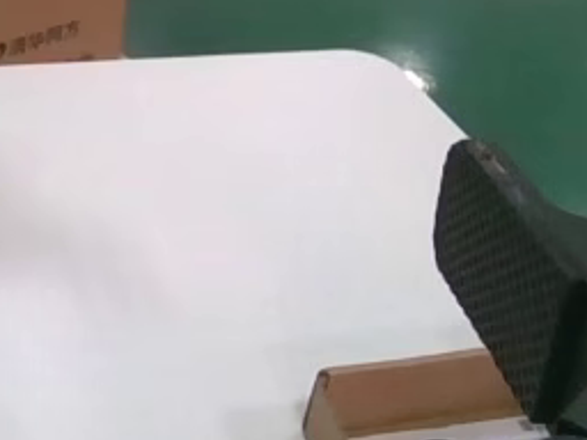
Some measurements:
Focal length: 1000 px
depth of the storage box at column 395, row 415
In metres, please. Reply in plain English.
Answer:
Seen from the camera, the storage box at column 395, row 415 lies at a depth of 0.59 metres.
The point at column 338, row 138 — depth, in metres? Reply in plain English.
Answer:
In camera coordinates, the point at column 338, row 138 has a depth of 0.83 metres.
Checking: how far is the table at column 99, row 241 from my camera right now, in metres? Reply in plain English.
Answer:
Measured from the camera, the table at column 99, row 241 is 0.70 metres away.
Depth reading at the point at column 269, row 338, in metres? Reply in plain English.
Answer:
The estimated depth of the point at column 269, row 338 from the camera is 0.65 metres.
